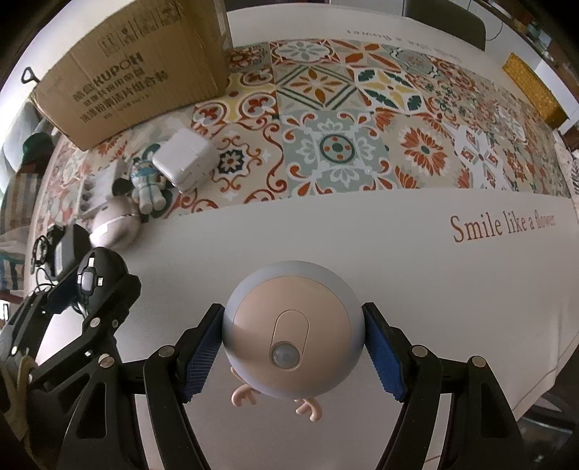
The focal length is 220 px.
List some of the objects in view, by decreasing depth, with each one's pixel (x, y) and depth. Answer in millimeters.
1. small toy figurine: [148, 182]; 154 mm
2. pink round object: [117, 223]; 137 mm
3. small toy figurine: [295, 330]; 89 mm

